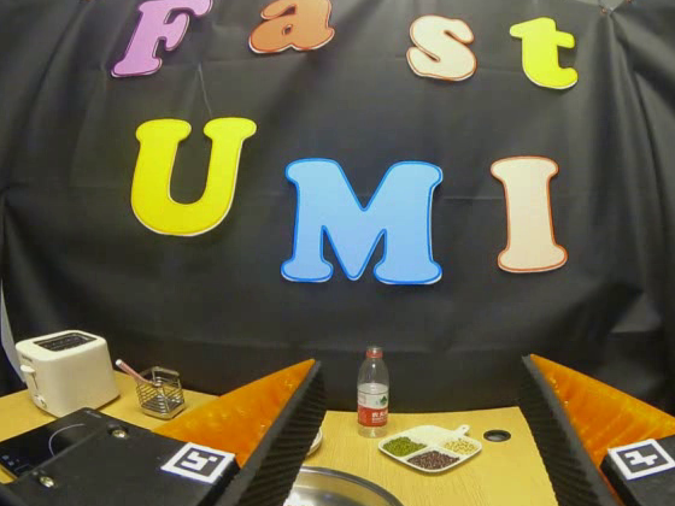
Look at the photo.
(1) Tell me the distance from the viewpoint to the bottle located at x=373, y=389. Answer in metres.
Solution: 0.69 m
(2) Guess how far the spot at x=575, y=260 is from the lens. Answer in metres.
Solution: 0.76 m
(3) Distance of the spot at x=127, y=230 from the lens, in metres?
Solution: 0.88 m
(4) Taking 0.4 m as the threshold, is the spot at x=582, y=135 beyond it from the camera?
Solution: yes
